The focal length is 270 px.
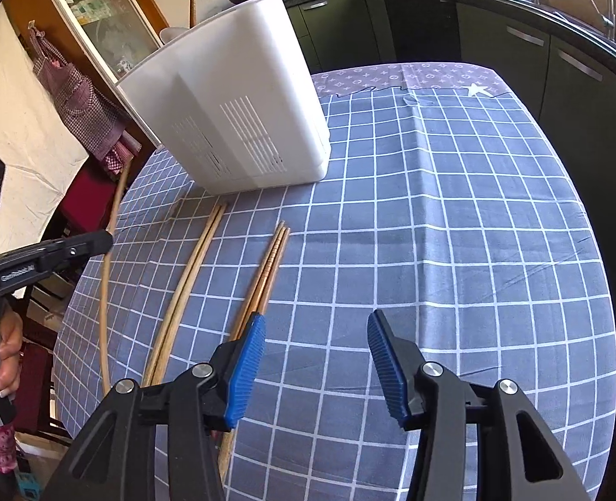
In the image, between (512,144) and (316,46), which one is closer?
(512,144)

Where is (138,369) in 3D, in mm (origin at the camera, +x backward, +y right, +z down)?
(-188, -152, 105)

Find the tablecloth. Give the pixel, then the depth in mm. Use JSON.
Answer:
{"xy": [424, 228], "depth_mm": 171}

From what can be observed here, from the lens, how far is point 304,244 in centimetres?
19.9

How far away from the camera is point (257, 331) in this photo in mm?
105

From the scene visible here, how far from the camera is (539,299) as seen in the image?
0.392 ft

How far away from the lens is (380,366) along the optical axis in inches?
3.55

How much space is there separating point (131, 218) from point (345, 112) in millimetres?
319

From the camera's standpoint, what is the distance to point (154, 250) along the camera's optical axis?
260 millimetres

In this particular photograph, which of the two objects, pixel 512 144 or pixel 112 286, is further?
pixel 112 286

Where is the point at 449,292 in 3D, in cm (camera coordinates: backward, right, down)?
(-14.6, 8.6, 2.5)

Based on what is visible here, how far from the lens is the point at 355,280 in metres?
0.171

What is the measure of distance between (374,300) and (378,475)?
107 mm

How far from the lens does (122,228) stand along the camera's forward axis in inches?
12.62

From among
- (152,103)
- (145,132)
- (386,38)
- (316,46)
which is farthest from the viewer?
(316,46)

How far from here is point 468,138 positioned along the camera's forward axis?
20.3 cm

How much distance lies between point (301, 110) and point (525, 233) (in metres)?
0.181

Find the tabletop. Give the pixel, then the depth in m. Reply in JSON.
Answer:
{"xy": [446, 228], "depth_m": 0.167}

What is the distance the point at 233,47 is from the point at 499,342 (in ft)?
0.767
